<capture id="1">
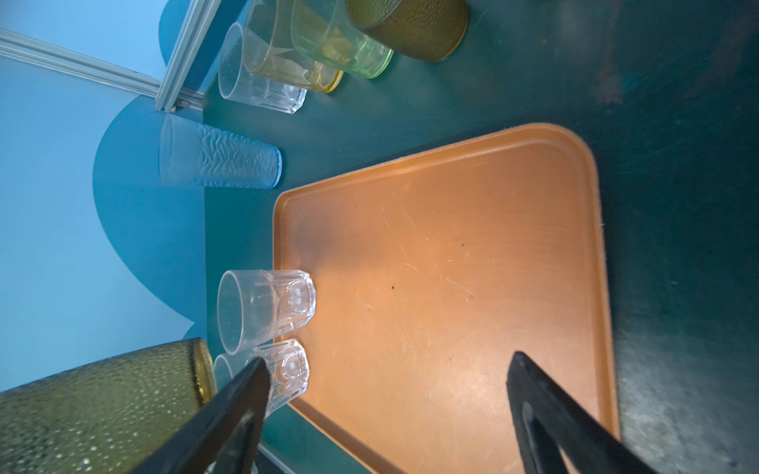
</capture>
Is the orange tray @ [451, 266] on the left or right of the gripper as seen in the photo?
right
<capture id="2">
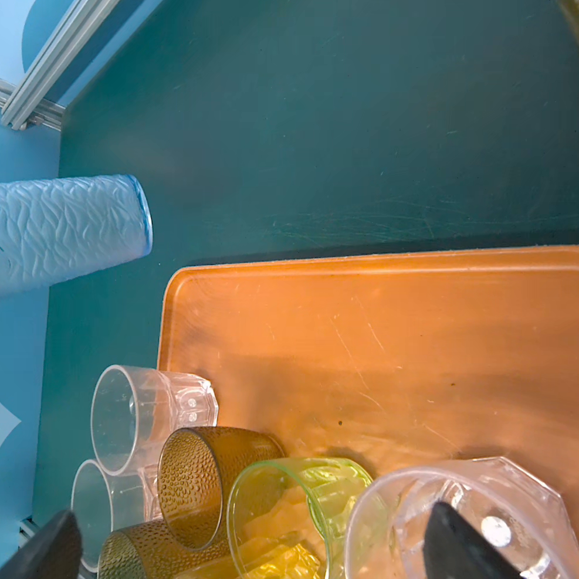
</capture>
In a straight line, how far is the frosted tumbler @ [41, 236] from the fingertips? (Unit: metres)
approximately 0.277 metres
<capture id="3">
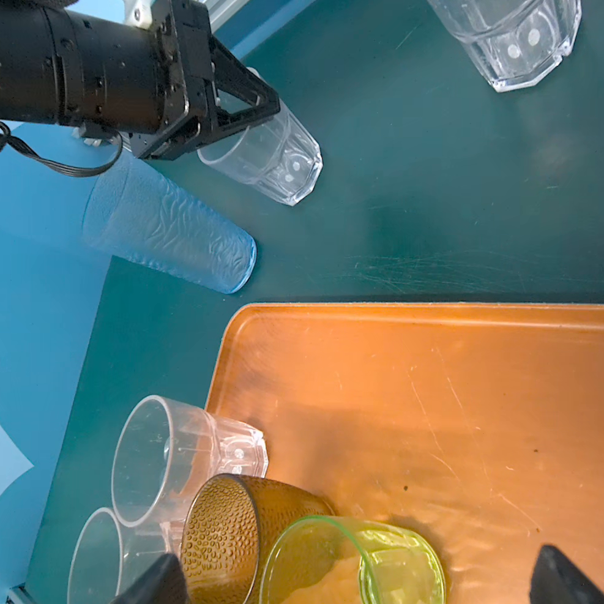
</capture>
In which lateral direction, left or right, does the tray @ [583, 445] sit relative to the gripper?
right
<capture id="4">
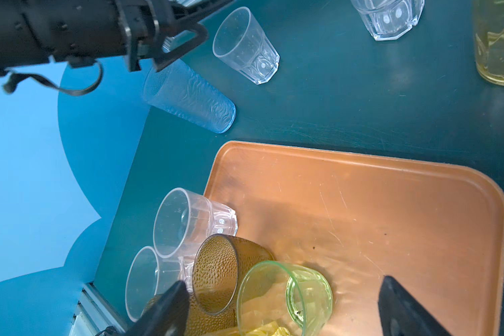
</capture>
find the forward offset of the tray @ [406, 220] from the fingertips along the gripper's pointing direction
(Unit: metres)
approximately 0.110 metres
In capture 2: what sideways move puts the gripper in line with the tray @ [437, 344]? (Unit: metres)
0.121 metres to the right
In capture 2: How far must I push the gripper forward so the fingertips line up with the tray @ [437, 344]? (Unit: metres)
approximately 0.142 metres
